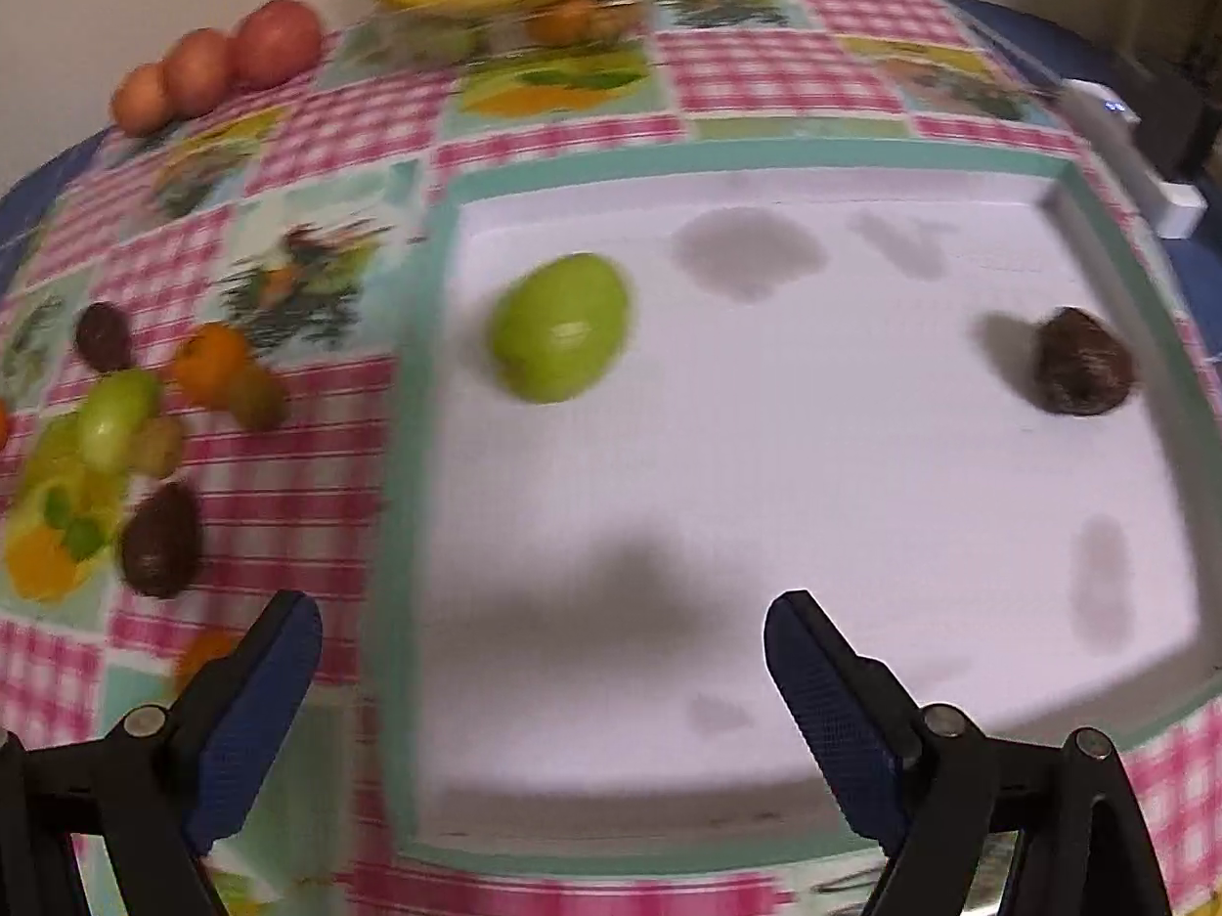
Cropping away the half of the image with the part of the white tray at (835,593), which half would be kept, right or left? Left
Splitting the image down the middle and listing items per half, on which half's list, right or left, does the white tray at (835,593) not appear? Left
